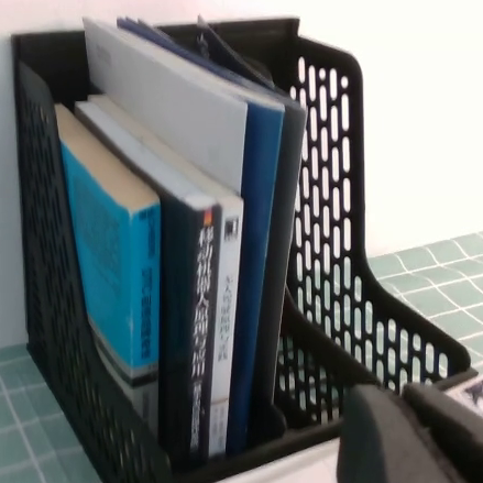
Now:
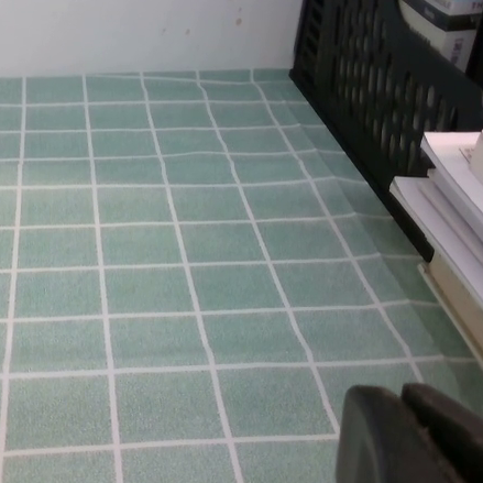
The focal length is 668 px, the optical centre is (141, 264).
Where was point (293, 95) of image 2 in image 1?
[30, 377]
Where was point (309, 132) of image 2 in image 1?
[48, 427]
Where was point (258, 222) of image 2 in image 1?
out of view
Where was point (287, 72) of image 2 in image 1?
[24, 346]
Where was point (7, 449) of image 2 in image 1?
out of view
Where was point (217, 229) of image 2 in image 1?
out of view
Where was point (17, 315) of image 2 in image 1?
out of view
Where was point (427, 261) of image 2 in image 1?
out of view
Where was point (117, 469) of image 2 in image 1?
out of view
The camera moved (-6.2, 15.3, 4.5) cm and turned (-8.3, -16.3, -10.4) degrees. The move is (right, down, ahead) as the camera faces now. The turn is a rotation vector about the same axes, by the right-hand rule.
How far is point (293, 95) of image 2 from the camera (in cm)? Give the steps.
In image 1: (30, 377)
Lens distortion: small
Corrected for the turn = (30, 377) rotated by (8.3, 16.3, 10.4) degrees = (211, 274)
Parallax in y = 274 − 95 = 179 px
Pixels from centre = 274 − 264 = 10 px
Depth = (focal length × move down − pixels from centre × move ahead) ÷ parallax = (668 × 15.3 − 10 × 4.5) ÷ 179 = (10220.4 − 45) ÷ 179 = 10175.4 ÷ 179 = 56.8 cm
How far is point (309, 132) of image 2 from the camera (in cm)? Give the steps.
In image 1: (48, 427)
Lens distortion: small
Corrected for the turn = (48, 427) rotated by (8.3, 16.3, 10.4) degrees = (220, 325)
Parallax in y = 325 − 132 = 193 px
Pixels from centre = 325 − 264 = 61 px
Depth = (focal length × move down − pixels from centre × move ahead) ÷ parallax = (668 × 15.3 − 61 × 4.5) ÷ 193 = (10220.4 − 274.5) ÷ 193 = 9945.9 ÷ 193 = 51.5 cm
